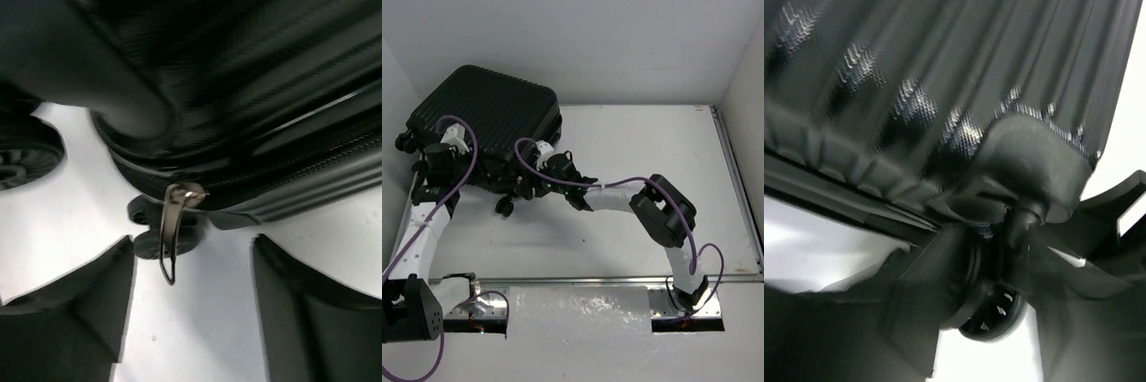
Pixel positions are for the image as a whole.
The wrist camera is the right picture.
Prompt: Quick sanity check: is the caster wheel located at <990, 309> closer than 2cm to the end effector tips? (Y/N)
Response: N

